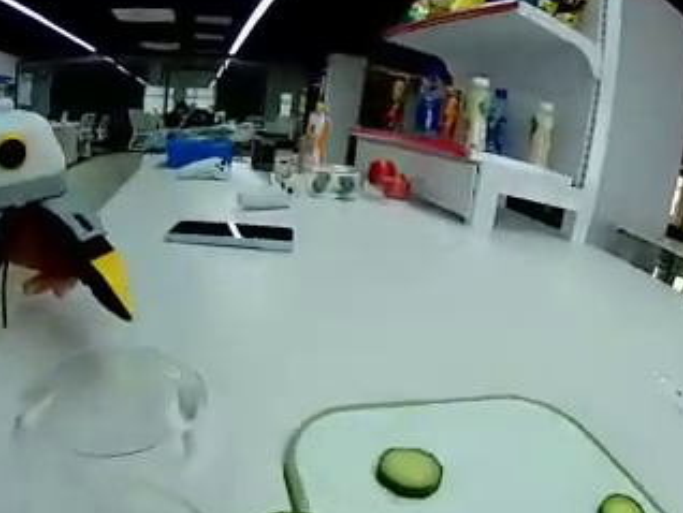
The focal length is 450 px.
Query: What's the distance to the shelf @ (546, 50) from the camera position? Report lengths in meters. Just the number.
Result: 0.992
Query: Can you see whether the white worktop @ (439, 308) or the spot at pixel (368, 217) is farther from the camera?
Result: spot at pixel (368, 217)
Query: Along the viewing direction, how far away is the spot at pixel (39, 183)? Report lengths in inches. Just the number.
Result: 10.0
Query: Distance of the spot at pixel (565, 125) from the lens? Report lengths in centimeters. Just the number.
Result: 104.5
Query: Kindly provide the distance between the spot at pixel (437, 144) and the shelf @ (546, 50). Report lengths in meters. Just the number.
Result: 0.410
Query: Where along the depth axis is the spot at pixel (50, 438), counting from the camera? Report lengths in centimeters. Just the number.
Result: 18.5
